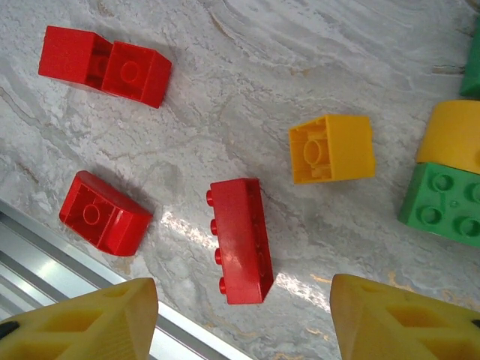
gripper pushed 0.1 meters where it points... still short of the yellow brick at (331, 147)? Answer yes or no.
No.
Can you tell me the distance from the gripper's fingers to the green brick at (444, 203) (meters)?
About 0.104 meters.
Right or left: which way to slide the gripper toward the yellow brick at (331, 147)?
Right.
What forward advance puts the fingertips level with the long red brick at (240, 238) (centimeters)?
About 5.2 centimeters.
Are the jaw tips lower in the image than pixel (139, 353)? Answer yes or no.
No.
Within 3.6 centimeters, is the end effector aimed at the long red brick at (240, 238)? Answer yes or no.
Yes.
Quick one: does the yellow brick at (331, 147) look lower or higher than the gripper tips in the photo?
Higher.
